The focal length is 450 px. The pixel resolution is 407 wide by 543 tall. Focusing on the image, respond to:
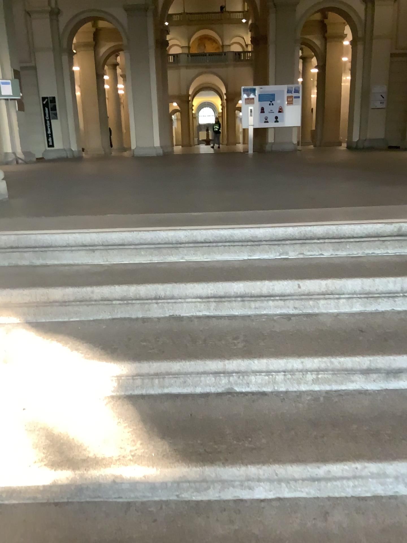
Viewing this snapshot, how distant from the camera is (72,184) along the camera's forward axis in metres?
3.77

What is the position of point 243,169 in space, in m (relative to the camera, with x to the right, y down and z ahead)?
(0.40, -0.94, 4.45)

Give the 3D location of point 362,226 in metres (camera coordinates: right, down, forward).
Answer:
(0.69, -0.17, 1.94)

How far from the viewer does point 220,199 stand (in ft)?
9.06

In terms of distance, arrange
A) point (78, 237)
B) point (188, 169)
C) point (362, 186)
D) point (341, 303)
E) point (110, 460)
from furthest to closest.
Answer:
point (188, 169) → point (362, 186) → point (78, 237) → point (341, 303) → point (110, 460)

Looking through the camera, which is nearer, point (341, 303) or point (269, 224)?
point (341, 303)

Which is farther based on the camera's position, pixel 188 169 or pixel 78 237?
pixel 188 169

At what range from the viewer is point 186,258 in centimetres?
192

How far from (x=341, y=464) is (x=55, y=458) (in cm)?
76

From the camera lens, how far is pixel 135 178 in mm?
4043

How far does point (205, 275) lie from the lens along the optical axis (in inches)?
69.7

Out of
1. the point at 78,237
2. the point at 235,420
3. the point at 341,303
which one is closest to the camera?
the point at 235,420

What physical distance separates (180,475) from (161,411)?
0.83ft

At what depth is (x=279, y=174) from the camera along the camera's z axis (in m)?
4.02

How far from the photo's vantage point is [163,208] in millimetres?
2504

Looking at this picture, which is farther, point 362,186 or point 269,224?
point 362,186

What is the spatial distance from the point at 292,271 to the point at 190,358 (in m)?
0.57

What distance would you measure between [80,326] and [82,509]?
24.5 inches

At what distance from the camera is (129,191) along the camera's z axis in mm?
3277

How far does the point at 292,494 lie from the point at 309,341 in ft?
1.56

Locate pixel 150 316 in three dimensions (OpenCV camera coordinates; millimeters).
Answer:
(-198, 191, 1716)

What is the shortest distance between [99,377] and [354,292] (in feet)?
3.19

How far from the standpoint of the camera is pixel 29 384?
1.50 metres
